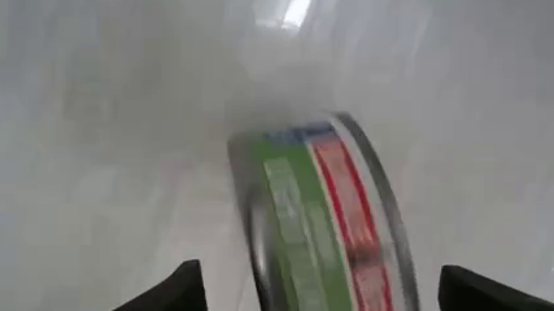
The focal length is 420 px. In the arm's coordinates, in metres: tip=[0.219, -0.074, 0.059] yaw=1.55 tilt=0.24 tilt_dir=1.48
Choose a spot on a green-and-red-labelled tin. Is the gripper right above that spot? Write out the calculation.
Green-and-red-labelled tin: at (325, 261)
Going straight down, the gripper lands at: (333, 281)
Offset right in the image ~ -0.007 m
Offset up in the image ~ 0.015 m
Image right, in the arm's axes = (cos(yaw), sin(yaw)) = (cos(1.55), sin(1.55)) = (0.021, 1.000)
Image up, in the arm's axes = (-sin(yaw), cos(yaw)) = (-1.000, 0.021)
Move = offset right * image right + offset up * image up = -0.007 * (0.021, 1.000) + 0.015 * (-1.000, 0.021) = (-0.015, -0.007) m
Goal = tip + move = (0.219, -0.074) + (-0.015, -0.007) = (0.204, -0.081) m
Length of the move = sqrt((-0.015)**2 + (-0.007)**2) = 0.017 m
Lined up (within 0.02 m)? 0.017 < 0.02, so yes
